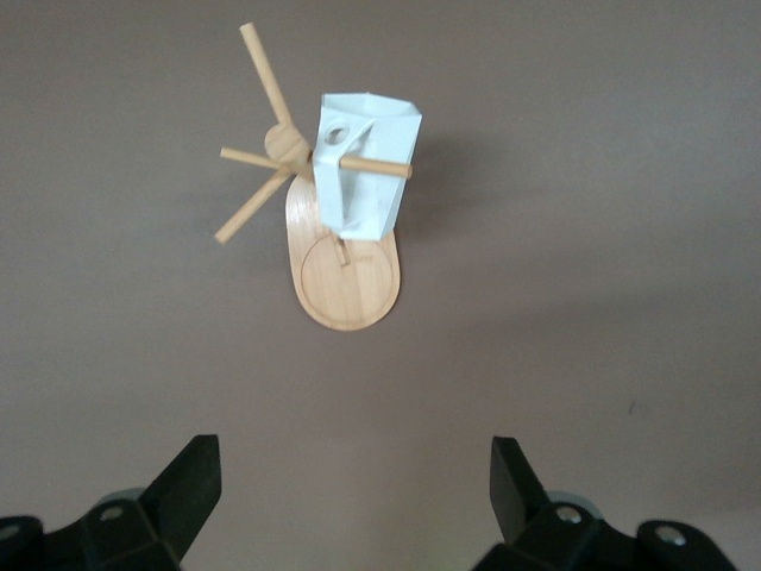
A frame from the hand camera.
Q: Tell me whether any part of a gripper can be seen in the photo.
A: Yes, two black gripper fingers are visible at the bottom.
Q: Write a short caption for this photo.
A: Pale blue cup on a wooden peg stand
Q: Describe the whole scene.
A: A light wooden stand with several pegs and an oval base is on a plain greyish-brown surface, and a pale blue faceted cup with a handle hangs on one of its pegs. Two black gripper fingers reach in from the bottom corners. The rest of the surface is mostly bare, with soft shadows.
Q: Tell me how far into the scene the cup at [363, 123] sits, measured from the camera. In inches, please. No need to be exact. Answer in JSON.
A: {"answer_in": 13}
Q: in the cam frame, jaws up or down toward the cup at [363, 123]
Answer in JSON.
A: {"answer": "up"}
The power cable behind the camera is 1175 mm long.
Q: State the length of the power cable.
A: 1175 mm
